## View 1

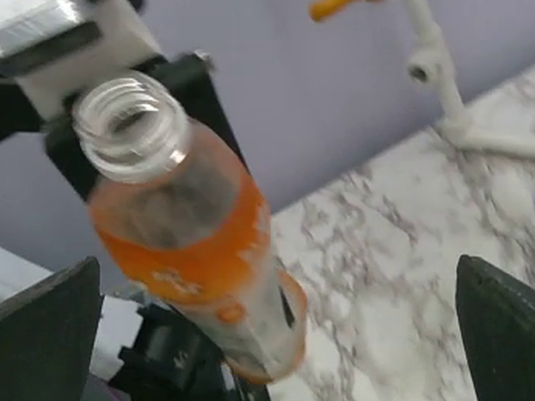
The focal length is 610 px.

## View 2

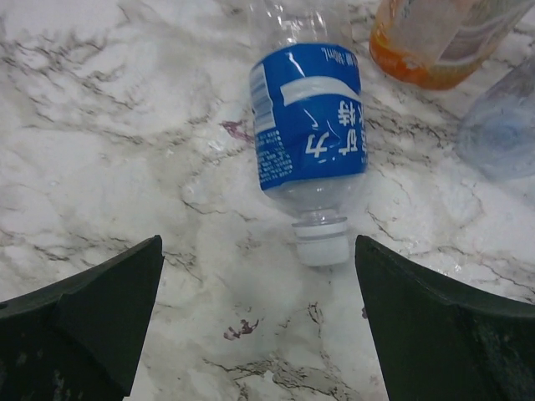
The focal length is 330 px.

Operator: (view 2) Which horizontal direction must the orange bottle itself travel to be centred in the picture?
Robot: left
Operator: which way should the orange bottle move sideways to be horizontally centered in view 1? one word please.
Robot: right
